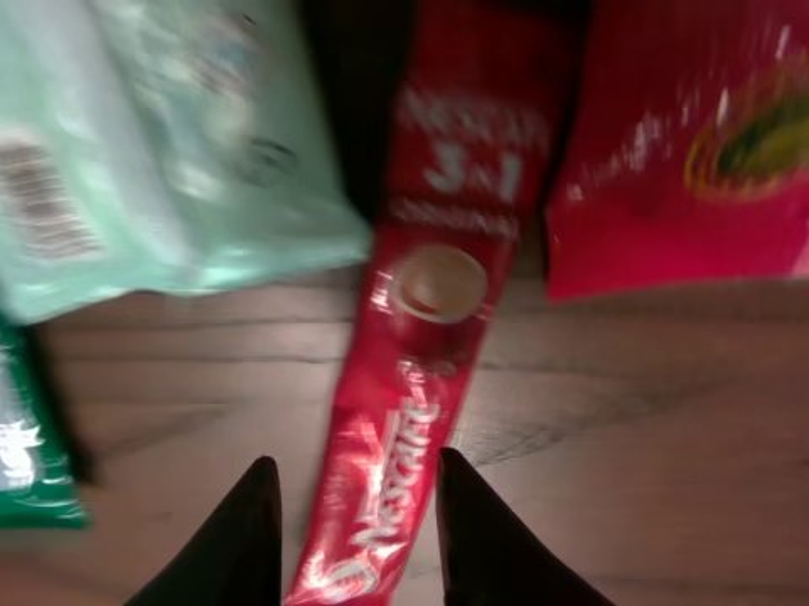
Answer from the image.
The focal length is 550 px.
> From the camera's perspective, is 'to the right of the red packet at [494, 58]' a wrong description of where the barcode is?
Yes.
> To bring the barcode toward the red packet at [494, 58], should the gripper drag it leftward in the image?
No.
